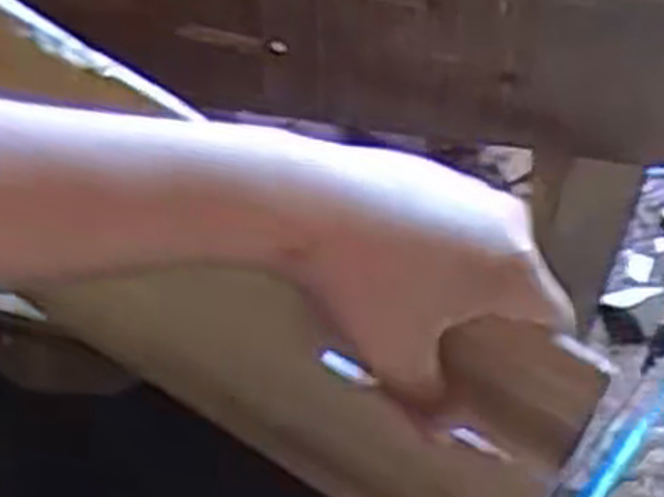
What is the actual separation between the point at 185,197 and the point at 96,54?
0.135 m

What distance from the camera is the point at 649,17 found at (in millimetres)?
610

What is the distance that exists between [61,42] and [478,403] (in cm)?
23.7

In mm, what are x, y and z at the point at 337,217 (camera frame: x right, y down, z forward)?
(2, -11, 419)

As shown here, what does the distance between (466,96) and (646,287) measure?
0.789m

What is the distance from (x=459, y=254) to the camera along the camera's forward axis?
0.443 m

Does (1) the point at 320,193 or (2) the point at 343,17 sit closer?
(1) the point at 320,193

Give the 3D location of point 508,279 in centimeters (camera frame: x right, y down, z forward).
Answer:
(6.7, 1.2, 45.2)

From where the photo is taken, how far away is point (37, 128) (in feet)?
1.356

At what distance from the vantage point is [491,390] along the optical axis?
487 mm

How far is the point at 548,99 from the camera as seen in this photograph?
65.7cm

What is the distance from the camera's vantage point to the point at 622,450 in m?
0.463

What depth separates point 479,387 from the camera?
48.8 cm

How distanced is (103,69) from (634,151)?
0.321 meters

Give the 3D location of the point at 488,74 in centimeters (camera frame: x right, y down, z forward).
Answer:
(8.6, -9.6, 64.6)

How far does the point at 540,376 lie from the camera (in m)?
0.474

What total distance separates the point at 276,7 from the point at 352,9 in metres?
0.040

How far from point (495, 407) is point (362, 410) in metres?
0.064

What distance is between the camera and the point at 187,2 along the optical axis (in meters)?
0.633
